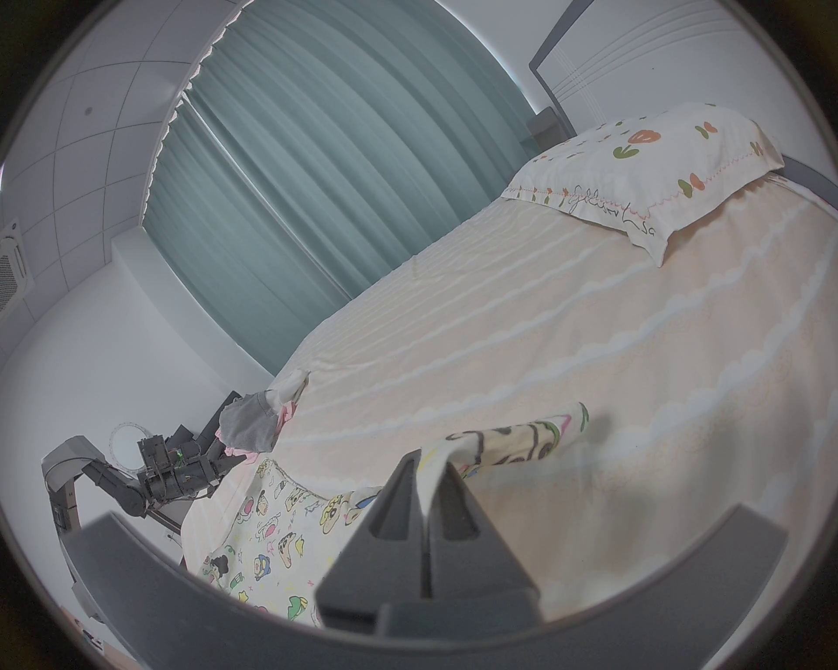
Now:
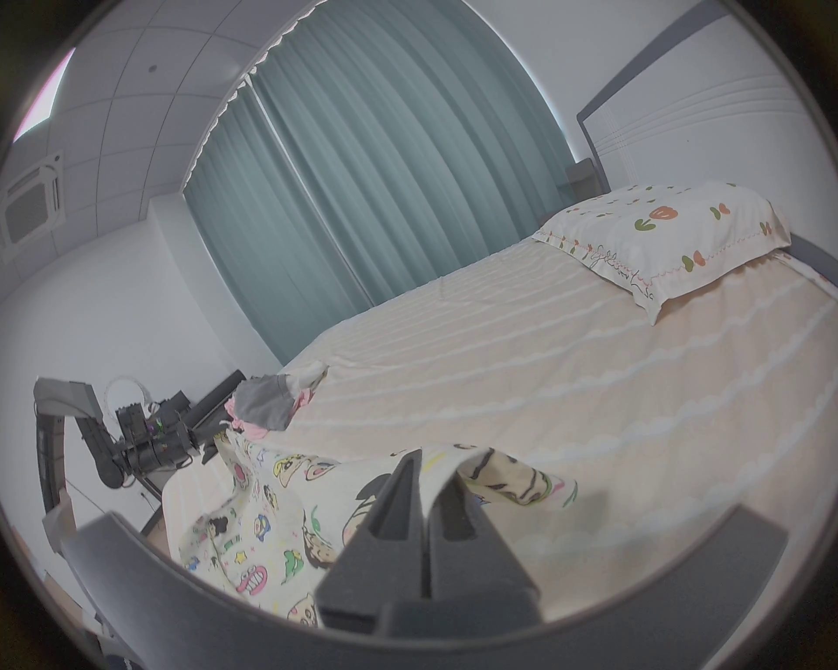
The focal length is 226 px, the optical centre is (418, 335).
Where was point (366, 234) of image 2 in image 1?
[330, 227]
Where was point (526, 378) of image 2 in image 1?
[512, 356]
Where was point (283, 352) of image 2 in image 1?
[273, 364]
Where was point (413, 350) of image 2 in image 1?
[387, 341]
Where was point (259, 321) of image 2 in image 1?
[243, 338]
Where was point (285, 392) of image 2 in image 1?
[267, 410]
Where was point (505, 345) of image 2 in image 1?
[484, 318]
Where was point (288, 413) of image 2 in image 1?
[273, 431]
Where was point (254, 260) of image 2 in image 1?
[225, 277]
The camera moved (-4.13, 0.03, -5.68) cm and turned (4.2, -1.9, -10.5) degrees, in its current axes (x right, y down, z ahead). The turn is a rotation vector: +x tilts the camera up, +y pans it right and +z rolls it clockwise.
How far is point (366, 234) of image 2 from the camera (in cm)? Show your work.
Match in image 1: (330, 227)
Lens distortion: too large to triangulate
Depth ≈ 147.7 cm
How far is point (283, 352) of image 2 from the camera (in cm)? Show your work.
Match in image 1: (273, 364)
Lens distortion: too large to triangulate
Depth ≈ 235.7 cm
